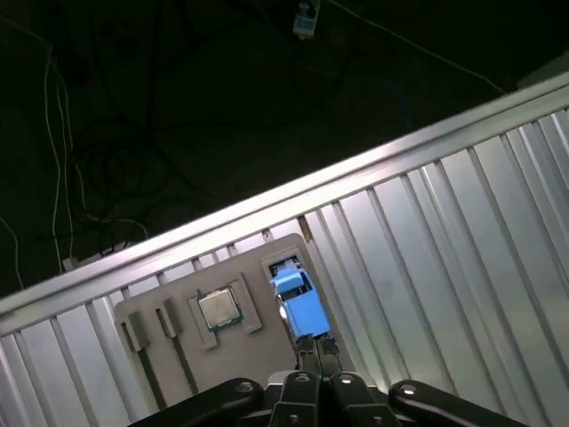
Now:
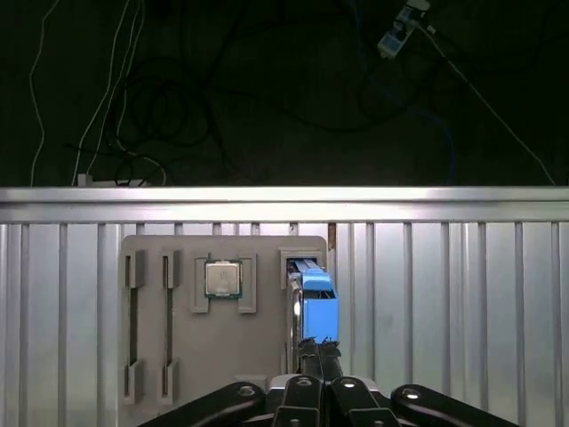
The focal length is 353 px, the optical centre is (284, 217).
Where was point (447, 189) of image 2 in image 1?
[397, 141]
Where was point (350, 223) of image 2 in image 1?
[317, 210]
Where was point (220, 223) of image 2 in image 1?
[197, 258]
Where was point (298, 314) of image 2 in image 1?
[285, 317]
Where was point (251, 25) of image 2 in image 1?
[169, 58]
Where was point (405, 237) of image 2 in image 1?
[373, 202]
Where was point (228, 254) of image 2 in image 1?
[216, 284]
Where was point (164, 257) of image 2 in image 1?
[157, 310]
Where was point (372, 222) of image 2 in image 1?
[337, 201]
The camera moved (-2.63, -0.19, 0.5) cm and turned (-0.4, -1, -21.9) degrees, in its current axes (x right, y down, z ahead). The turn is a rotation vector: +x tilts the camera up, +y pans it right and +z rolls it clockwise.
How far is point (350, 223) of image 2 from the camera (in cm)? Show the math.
Same point in image 1: (317, 210)
Lens distortion: small
With the camera's turn undone = (317, 210) rotated by (0.4, 1, 21.9) degrees = (324, 222)
Shift in x = 324 - 350 = -26 px
Pixels from centre = 324 - 284 = 40 px
Depth = (focal length × move right - pixels from centre × move ahead) / shift = (353 × (-2.63) - 40 × 0.5) / (-26) = (-928.39 - 20) / (-26) = -948.39 / (-26) = 36.5 cm
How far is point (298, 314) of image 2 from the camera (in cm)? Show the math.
Same point in image 1: (285, 317)
Lens distortion: small
With the camera's turn undone = (285, 317) rotated by (0.4, 1, 21.9) degrees = (254, 309)
Shift in x = 254 - 298 = -44 px
Pixels from centre = 254 - 284 = -30 px
Depth = (focal length × move right - pixels from centre × move ahead) / shift = (353 × (-2.63) - (-30) × 0.5) / (-44) = (-928.39 - (-15)) / (-44) = -913.39 / (-44) = 20.8 cm
